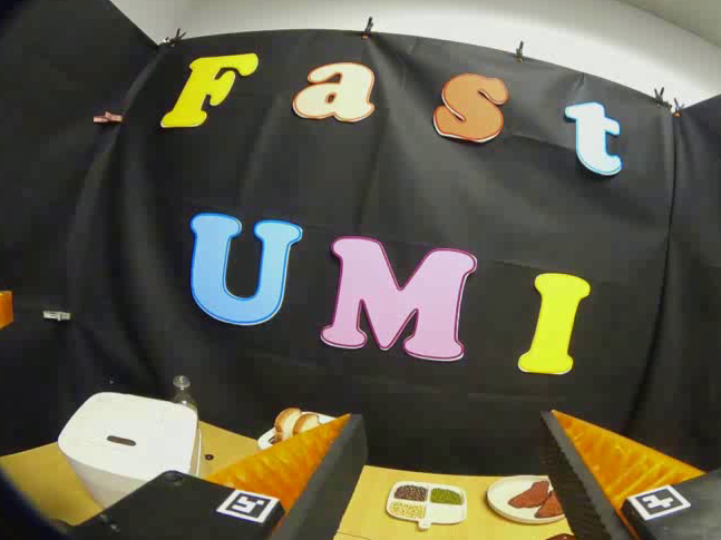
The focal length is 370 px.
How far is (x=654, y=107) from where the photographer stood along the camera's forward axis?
78.4 cm

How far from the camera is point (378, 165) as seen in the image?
0.89 metres

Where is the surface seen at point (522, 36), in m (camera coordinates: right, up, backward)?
(0.539, 1.017, -0.968)

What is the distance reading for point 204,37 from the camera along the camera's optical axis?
90.0cm

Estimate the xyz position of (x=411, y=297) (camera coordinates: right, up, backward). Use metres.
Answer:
(0.123, -0.077, -0.851)

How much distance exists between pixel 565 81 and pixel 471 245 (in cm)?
70.5

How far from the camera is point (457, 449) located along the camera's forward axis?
2.646ft

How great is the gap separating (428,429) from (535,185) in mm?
783

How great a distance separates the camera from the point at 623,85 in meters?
0.83

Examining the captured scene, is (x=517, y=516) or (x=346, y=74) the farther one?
(x=346, y=74)

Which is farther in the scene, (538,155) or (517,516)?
(538,155)

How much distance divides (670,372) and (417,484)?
0.77 metres

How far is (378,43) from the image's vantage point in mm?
926

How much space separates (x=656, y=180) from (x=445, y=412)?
3.309ft

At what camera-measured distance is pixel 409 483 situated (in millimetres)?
647

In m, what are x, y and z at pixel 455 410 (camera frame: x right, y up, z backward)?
(0.221, -0.408, -0.816)

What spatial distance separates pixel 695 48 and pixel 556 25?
92.6cm

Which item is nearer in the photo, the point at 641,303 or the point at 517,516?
the point at 517,516

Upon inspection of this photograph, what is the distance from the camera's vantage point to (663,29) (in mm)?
881

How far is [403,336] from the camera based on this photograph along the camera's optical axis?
2.805 ft

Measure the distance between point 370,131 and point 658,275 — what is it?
959mm
